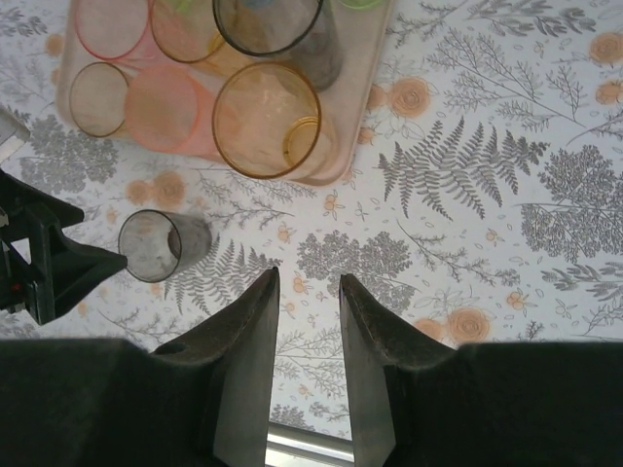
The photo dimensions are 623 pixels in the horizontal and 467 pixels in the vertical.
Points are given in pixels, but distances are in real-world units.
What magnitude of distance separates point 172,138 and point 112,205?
0.196m

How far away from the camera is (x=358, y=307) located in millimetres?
104

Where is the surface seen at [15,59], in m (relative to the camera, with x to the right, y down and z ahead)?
(-0.391, -0.226, 0.498)

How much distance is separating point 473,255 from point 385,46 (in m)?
0.228

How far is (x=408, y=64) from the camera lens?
1.249 ft

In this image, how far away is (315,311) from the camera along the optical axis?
420 millimetres

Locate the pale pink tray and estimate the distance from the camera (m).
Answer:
(364, 89), 0.388 m

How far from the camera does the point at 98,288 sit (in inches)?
19.27

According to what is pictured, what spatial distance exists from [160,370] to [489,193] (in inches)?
15.00

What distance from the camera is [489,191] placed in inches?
14.57

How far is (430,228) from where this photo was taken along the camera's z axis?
386 millimetres

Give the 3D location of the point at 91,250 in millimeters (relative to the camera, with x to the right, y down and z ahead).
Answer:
(-178, 15, 306)

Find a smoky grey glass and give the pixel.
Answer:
(152, 245)

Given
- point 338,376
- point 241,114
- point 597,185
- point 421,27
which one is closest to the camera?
point 241,114

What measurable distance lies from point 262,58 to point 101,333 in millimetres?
413

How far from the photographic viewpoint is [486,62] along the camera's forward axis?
0.363 m

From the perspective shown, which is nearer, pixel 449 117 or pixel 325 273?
pixel 449 117

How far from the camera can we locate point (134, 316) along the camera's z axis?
479 millimetres

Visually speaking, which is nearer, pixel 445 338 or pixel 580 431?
pixel 580 431
